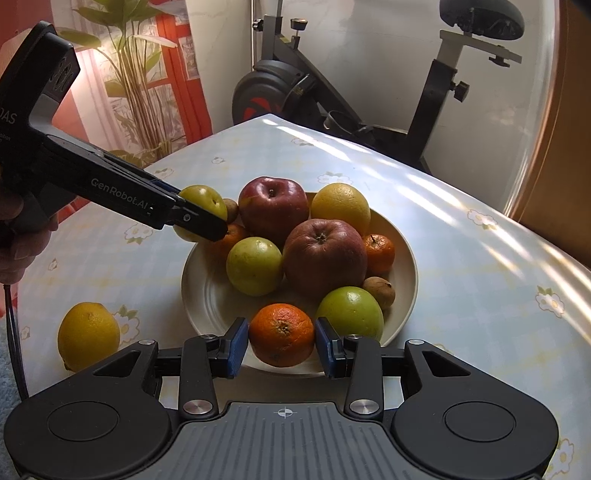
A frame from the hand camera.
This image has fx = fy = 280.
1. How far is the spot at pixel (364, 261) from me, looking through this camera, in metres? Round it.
0.20
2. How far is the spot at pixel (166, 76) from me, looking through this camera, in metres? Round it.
0.66
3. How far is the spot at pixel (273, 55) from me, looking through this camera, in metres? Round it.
0.84
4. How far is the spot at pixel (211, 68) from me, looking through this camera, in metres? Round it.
1.04
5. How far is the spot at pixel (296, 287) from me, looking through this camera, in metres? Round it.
0.21
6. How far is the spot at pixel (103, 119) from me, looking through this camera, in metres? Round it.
0.58
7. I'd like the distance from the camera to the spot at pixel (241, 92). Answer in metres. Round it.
1.02
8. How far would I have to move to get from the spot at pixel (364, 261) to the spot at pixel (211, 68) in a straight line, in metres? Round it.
1.21
